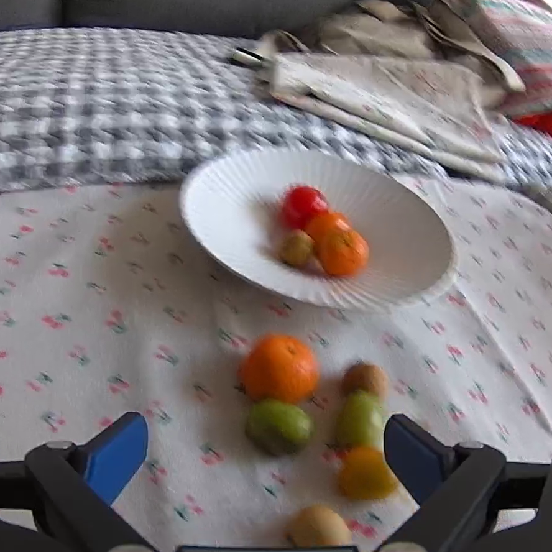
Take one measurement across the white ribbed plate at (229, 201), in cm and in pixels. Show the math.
Actual span ≈ 21.7 cm
Opposite edges: (180, 192), (454, 264)
Apparent span = √((454 − 180)² + (264 − 192)²) = 283 px
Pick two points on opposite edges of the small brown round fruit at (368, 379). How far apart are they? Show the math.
Actual span ≈ 2.7 cm
Opposite edges: (343, 377), (387, 382)
Apparent span = √((387 − 343)² + (382 − 377)²) = 44 px
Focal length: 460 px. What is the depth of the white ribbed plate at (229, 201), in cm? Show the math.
Distance = focal length × actual span / apparent span = 460 × 21.7 / 283 = 35.3 cm
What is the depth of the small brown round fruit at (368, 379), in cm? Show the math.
Distance = focal length × actual span / apparent span = 460 × 2.7 / 44 = 28.2 cm
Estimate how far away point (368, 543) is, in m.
0.211
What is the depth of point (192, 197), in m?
0.344
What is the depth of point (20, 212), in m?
0.360
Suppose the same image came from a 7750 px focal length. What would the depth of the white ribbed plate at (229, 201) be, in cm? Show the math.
Distance = focal length × actual span / apparent span = 7750 × 21.7 / 283 = 594.3 cm
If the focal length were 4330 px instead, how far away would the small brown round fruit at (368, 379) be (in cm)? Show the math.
Distance = focal length × actual span / apparent span = 4330 × 2.7 / 44 = 265.7 cm
